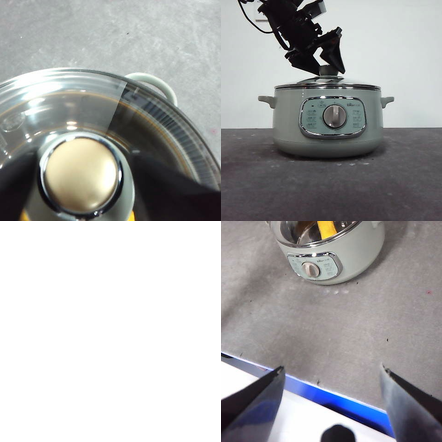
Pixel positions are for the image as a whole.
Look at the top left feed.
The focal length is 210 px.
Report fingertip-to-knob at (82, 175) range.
22 mm
